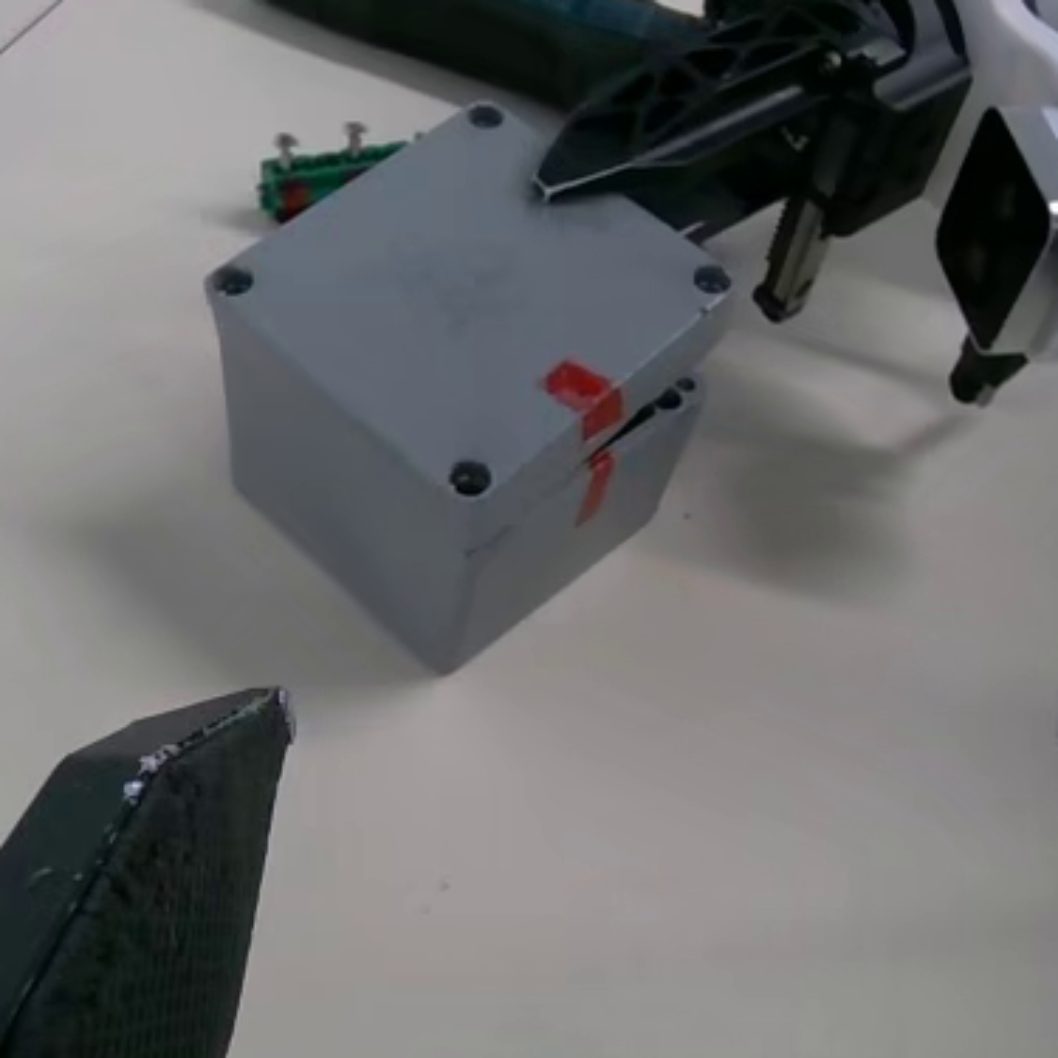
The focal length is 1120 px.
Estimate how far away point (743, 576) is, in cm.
27.6
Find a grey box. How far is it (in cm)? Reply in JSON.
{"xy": [461, 356], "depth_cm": 20.5}
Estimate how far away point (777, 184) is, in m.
0.253
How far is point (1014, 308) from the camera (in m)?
0.237
